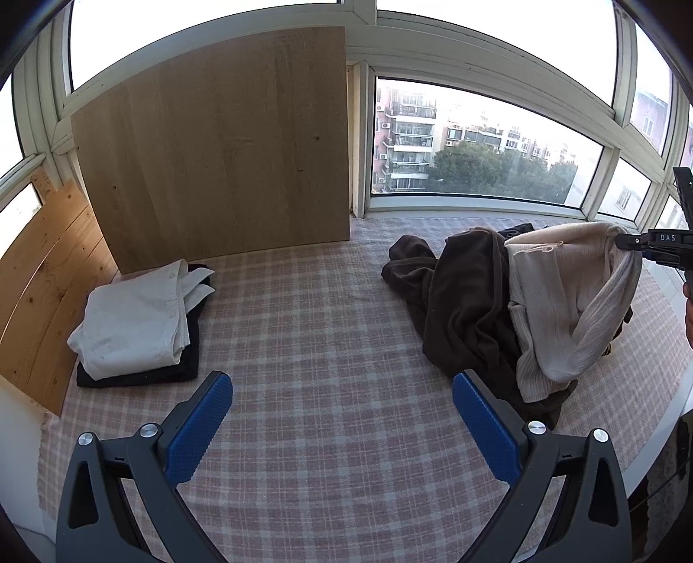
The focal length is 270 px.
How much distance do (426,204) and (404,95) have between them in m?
0.266

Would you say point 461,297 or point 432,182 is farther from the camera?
point 432,182

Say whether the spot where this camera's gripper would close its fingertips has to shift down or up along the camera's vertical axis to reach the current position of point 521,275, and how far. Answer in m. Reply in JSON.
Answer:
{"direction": "up", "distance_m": 0.055}

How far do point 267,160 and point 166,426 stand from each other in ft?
1.383

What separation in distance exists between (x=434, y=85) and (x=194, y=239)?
57.9 cm

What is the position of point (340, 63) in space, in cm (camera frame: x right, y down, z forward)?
(-0.3, -35.1, 29.6)

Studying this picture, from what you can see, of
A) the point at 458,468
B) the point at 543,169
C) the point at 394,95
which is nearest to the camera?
the point at 458,468

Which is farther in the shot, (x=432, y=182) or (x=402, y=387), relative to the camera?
(x=432, y=182)

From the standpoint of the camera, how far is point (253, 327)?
0.381m

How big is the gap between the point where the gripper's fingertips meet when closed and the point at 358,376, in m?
0.213

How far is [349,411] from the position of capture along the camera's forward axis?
299 millimetres

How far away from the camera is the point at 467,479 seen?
0.229 meters

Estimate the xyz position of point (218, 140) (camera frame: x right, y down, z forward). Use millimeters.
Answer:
(-204, -248, 348)

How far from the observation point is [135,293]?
1.169 ft

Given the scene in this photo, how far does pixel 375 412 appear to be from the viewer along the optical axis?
297 millimetres

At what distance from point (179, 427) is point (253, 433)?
0.814 ft

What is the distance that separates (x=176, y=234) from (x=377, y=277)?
39.8 cm

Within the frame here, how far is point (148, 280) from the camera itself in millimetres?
374

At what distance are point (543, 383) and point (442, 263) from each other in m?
0.212

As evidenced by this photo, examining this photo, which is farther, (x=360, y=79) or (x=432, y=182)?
(x=432, y=182)

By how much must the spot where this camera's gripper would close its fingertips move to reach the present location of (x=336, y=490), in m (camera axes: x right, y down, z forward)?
(-0.007, 0.184, 0.102)

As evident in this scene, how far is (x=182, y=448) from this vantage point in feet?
0.211

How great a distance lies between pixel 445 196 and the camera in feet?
1.999

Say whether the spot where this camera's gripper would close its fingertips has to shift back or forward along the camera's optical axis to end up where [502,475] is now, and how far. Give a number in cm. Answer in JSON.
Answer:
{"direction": "back", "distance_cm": 7.2}

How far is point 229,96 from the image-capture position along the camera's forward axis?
30.3 centimetres

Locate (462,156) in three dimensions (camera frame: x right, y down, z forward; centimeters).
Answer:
(28.8, -32.6, 53.0)

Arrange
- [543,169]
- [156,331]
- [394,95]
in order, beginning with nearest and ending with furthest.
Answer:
[156,331] → [394,95] → [543,169]
